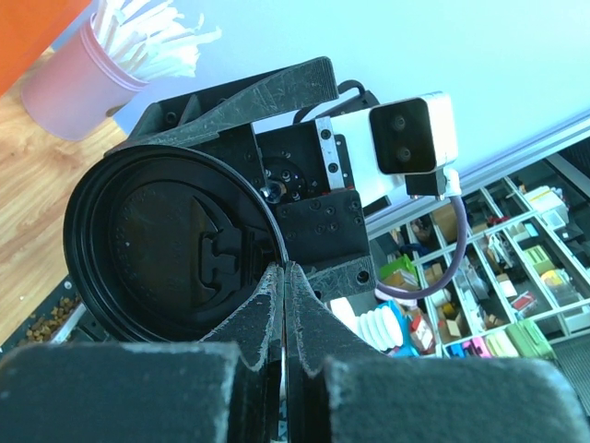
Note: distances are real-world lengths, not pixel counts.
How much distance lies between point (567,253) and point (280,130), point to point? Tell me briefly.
It's about 5069mm.
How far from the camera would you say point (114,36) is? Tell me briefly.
Roughly 498mm.
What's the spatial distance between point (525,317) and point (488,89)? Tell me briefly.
I'd say 4460mm.
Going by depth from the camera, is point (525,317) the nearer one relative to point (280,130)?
no
